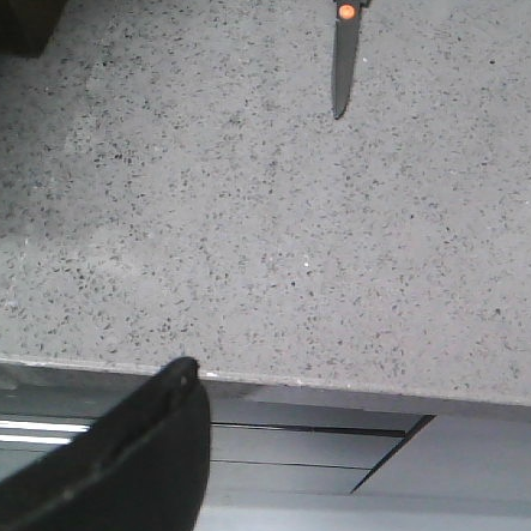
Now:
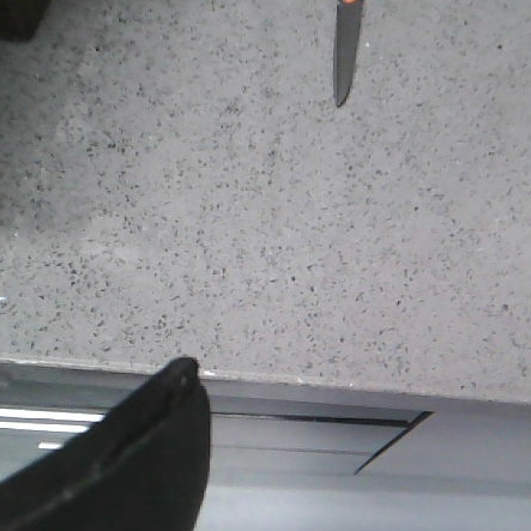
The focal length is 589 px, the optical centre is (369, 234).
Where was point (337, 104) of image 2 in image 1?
[335, 117]
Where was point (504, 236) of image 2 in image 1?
[496, 243]
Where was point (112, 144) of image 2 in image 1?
[118, 155]
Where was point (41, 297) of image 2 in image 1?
[50, 301]
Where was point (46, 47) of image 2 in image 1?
[55, 62]
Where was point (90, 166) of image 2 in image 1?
[97, 176]
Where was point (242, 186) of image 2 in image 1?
[244, 195]
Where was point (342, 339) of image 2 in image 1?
[340, 342]
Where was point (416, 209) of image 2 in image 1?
[412, 217]
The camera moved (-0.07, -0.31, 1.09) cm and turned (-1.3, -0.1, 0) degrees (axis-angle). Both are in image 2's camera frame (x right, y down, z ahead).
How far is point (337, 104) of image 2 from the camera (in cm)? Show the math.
Same point in image 1: (335, 117)
Lens distortion: small
Corrected for the turn = (335, 117) rotated by (1.3, 0.1, 0) degrees = (336, 103)
Disparity in x = 336 - 337 = -1 px, too small to triangulate
Depth by eye ≈ 32.9 cm
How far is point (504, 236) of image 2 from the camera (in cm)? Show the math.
Same point in image 1: (496, 243)
Lens distortion: small
Corrected for the turn = (496, 243) rotated by (1.3, 0.1, 0) degrees = (497, 230)
Disparity in x = 497 - 504 = -7 px, too small to triangulate
Depth by eye ≈ 30.5 cm
